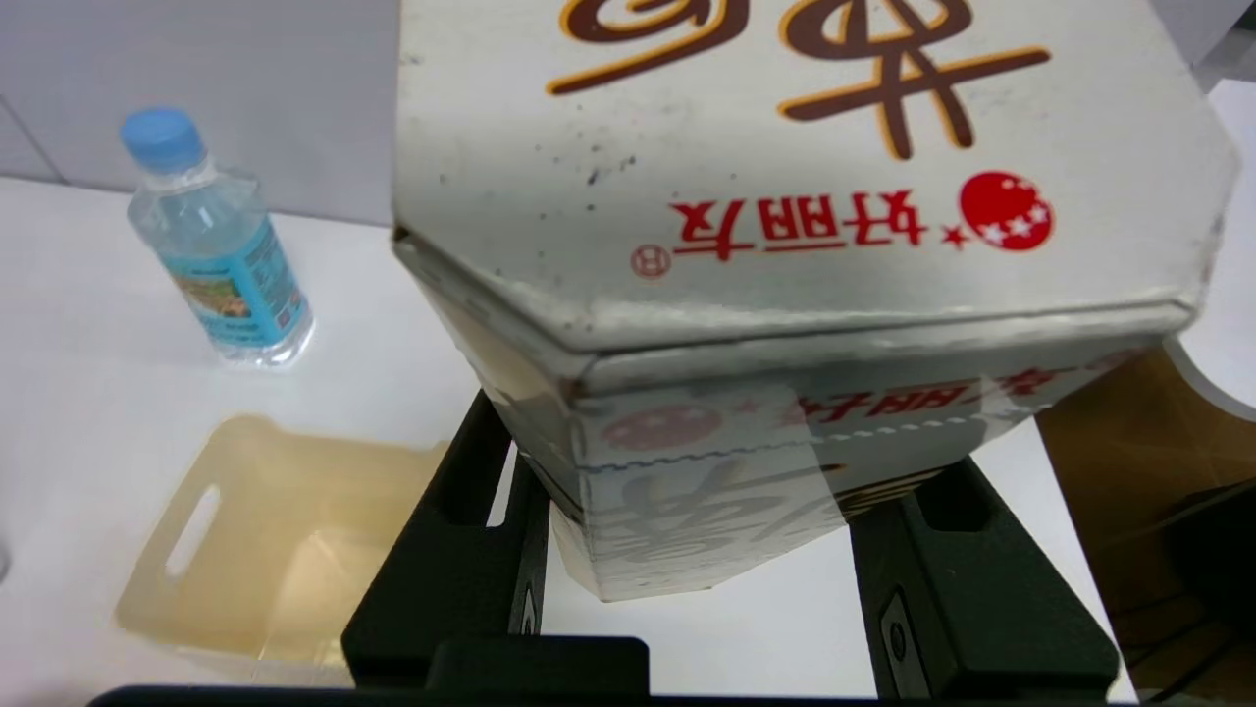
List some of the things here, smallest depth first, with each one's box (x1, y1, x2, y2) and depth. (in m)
1. beige plastic basket: [116, 416, 447, 685]; 0.336 m
2. clear plastic water bottle: [121, 108, 313, 366]; 0.358 m

